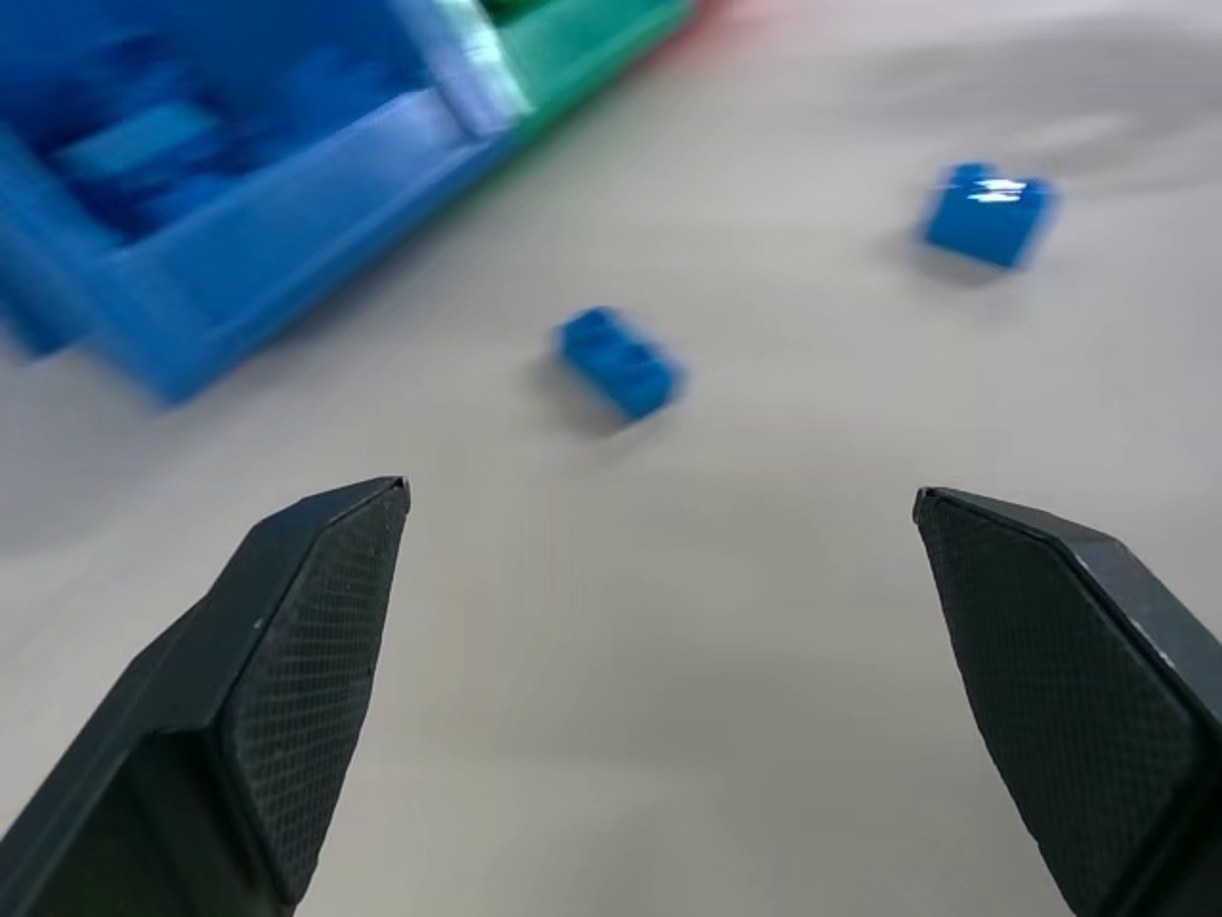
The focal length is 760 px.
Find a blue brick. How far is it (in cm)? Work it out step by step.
Position in the image: (990, 218)
Edge pixels: (938, 196), (1042, 231)
Size in the image = √((1042 - 938)² + (231 - 196)²) = 110 px
Actual size ≈ 3.1 cm
Distance = focal length · actual size / size in the image = 760 · 3.1 / 110 = 21.4 cm
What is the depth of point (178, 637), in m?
0.06
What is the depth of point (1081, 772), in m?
0.07
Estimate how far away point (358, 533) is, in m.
0.08
